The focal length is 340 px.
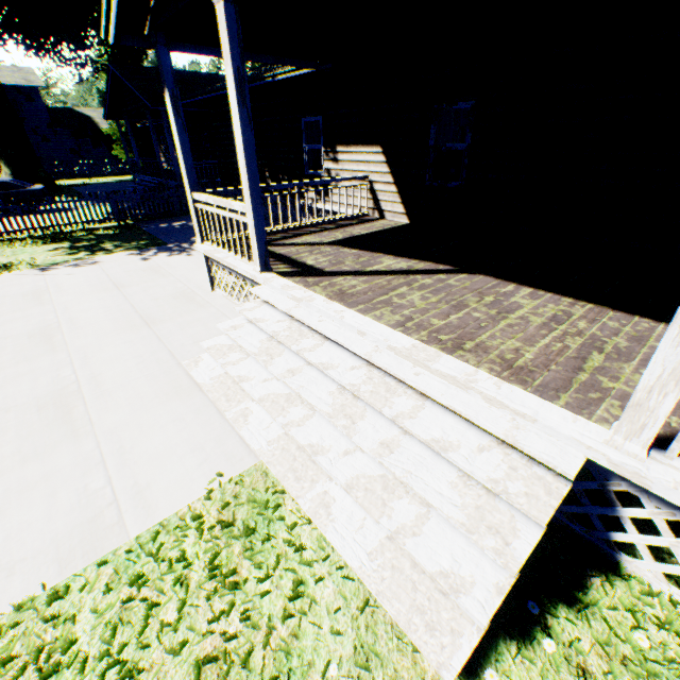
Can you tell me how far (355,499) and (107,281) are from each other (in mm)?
8615

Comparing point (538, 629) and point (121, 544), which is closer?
point (538, 629)

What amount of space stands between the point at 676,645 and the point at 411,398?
7.67ft

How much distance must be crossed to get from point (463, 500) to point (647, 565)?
1.42m

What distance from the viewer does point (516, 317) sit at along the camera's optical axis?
4215 millimetres

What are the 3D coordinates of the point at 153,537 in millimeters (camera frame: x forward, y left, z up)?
(2869, 1574, -1663)

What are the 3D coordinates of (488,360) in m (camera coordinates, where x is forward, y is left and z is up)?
(3.40, -1.48, -0.21)

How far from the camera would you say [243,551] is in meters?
2.78

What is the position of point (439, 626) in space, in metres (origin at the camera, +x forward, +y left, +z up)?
(2.21, -0.65, -1.86)

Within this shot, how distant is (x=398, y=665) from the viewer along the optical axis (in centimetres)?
218

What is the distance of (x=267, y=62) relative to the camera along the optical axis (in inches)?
283

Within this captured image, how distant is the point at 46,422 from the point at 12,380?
4.66ft

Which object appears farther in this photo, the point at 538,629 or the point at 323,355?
the point at 323,355

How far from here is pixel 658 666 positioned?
2.16 metres

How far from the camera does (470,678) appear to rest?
212 cm

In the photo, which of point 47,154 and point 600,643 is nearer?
point 600,643

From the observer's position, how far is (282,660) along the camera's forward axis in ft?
7.26

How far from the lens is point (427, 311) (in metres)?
4.38

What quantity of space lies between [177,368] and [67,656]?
337cm

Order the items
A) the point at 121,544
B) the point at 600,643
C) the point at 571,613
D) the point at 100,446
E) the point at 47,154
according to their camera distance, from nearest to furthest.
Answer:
the point at 600,643, the point at 571,613, the point at 121,544, the point at 100,446, the point at 47,154

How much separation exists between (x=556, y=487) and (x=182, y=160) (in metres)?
7.49

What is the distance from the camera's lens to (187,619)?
241 centimetres

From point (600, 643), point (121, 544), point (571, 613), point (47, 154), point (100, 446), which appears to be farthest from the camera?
point (47, 154)
